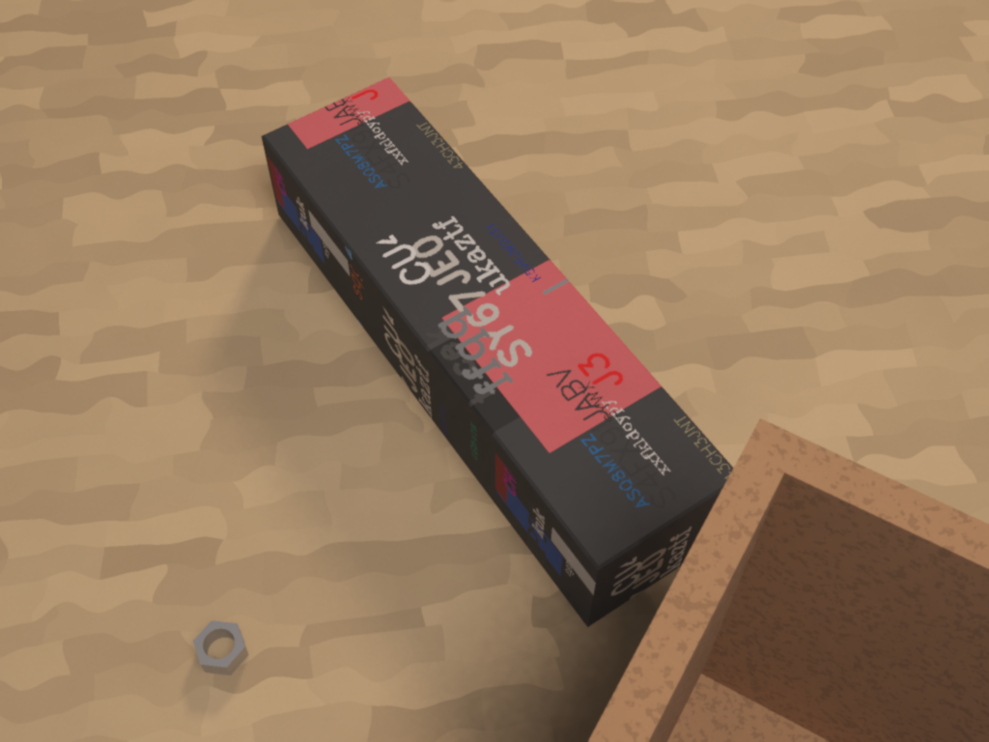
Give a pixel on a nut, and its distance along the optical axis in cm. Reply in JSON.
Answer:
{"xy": [213, 635], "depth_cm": 35.0}

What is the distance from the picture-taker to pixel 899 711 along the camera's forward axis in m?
0.300

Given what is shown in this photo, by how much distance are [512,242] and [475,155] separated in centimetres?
8.5

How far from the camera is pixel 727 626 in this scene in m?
0.313

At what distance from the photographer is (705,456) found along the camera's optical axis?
0.339 meters

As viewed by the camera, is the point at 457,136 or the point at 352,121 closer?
the point at 352,121

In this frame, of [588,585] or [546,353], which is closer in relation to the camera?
[588,585]

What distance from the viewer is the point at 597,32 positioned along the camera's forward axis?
48.9 centimetres

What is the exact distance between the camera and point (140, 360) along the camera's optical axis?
405mm

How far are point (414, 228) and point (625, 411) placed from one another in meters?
0.089

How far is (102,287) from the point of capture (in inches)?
16.56

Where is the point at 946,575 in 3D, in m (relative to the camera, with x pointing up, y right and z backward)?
(-0.040, 0.089, -0.245)

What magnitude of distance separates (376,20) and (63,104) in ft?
0.407

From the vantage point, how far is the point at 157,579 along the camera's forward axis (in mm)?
363

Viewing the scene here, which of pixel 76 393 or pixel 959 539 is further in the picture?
pixel 76 393

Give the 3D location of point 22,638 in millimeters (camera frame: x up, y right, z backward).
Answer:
(-76, -134, -353)

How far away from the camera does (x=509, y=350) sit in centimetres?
35.8
